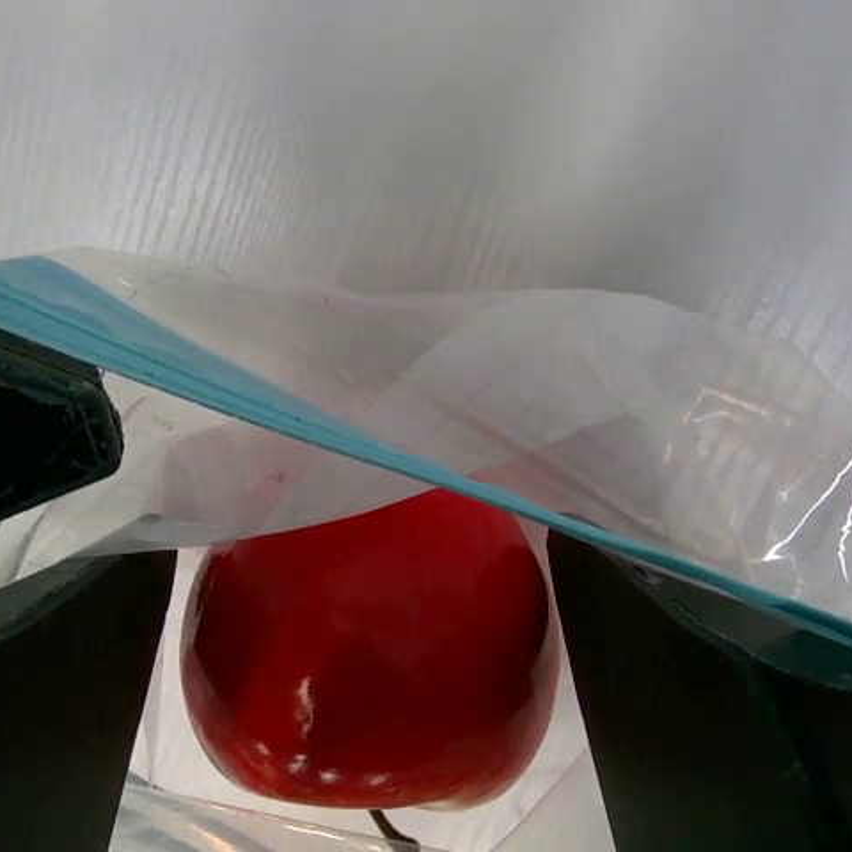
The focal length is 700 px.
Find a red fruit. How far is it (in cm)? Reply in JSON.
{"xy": [371, 666], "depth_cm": 11.6}
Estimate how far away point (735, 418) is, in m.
0.165
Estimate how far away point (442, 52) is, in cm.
16.4
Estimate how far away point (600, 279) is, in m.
0.166
